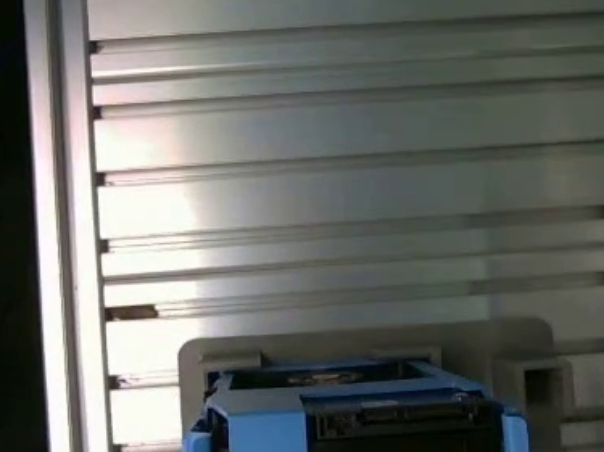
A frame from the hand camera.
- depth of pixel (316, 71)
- 0.386 m.
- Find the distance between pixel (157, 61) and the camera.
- 0.379 m.
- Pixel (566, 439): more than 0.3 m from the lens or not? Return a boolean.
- True
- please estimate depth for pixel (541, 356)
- 0.367 m.
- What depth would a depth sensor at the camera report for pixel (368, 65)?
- 0.388 m.
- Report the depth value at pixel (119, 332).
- 0.364 m.
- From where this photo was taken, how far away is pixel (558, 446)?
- 0.369 m.
